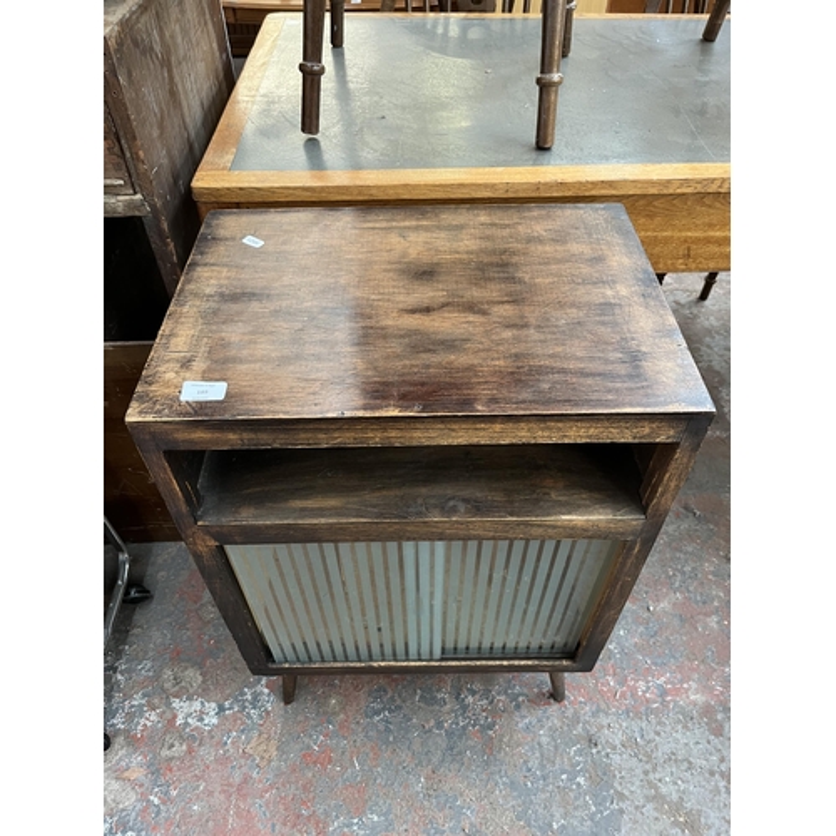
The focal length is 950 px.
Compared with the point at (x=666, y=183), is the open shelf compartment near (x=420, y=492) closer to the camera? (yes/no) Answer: Yes
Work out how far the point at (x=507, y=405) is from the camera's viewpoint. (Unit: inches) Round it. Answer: About 34 in.
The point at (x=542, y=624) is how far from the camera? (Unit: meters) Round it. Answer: 1.16 m, roughly.
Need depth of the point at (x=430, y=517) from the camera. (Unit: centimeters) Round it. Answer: Roughly 96 cm.
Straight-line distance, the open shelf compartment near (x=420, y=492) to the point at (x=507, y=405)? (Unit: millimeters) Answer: About 171 mm, straight-line.
